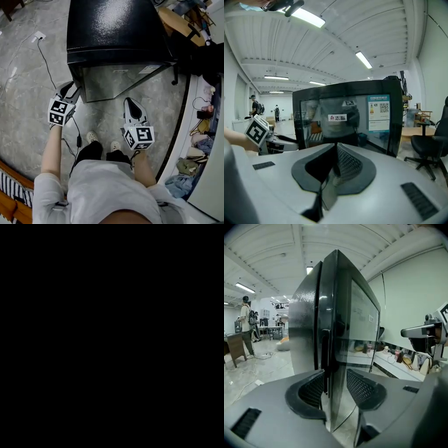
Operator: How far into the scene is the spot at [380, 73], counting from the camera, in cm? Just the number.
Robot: 287
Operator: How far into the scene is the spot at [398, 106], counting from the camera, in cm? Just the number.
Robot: 16
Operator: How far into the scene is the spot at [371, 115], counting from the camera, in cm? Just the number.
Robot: 19
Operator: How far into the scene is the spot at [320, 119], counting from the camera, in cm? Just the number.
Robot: 23
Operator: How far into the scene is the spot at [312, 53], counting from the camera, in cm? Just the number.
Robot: 186
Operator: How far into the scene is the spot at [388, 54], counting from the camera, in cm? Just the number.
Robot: 171
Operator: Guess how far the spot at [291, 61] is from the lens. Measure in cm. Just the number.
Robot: 203
